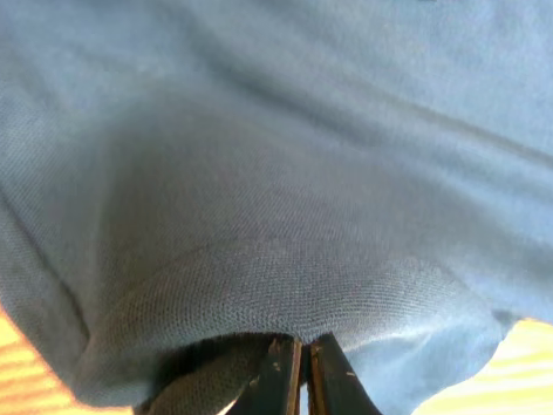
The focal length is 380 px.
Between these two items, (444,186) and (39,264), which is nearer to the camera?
(39,264)

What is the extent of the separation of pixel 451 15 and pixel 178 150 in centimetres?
16.2

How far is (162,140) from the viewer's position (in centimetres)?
18.7

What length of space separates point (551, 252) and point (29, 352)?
12.53 inches

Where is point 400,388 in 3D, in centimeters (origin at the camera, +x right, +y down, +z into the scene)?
(7.4, 10.9, 22.1)

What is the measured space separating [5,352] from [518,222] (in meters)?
0.302

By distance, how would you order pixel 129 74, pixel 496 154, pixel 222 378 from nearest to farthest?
pixel 222 378 → pixel 129 74 → pixel 496 154

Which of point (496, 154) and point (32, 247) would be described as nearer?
point (32, 247)

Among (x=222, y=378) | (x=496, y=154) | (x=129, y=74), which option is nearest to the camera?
(x=222, y=378)

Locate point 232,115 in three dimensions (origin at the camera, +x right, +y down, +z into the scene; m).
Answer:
(-0.022, -0.047, 0.195)

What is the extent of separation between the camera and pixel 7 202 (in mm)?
183

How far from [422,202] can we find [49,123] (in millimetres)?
201

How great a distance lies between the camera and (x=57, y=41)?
0.579 ft

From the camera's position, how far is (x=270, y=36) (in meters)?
0.191

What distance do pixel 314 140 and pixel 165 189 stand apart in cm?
8.0

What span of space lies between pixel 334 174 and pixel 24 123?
14.8 centimetres

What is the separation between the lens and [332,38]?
0.634ft

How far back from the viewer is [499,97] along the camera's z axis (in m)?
0.219

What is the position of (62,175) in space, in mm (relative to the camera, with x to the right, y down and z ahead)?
(-99, -15, 185)

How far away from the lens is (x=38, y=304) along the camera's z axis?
7.46 inches

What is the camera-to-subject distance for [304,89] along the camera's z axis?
196mm

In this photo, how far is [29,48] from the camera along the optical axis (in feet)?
0.573

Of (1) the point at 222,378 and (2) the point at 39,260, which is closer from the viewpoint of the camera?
(1) the point at 222,378
